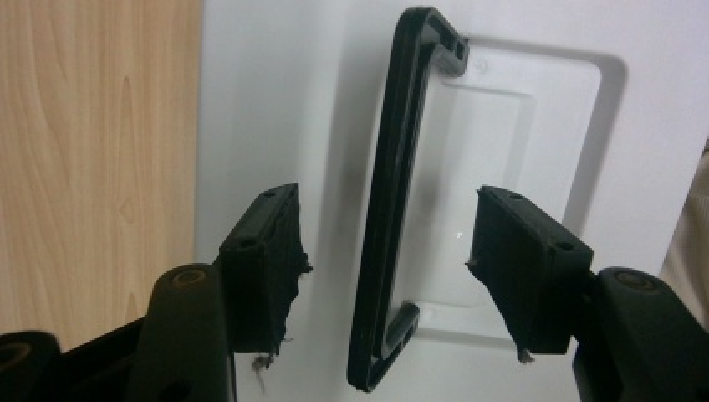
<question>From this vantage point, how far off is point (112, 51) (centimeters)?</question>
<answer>Depth: 26 centimeters.</answer>
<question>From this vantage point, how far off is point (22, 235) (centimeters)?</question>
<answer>Depth: 30 centimeters.</answer>
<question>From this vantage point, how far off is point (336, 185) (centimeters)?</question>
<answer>Depth: 14 centimeters.</answer>
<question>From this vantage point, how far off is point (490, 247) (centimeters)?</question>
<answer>Depth: 10 centimeters.</answer>
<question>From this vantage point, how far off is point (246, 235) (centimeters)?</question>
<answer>Depth: 8 centimeters.</answer>
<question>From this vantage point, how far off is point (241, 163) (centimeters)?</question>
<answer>Depth: 14 centimeters.</answer>
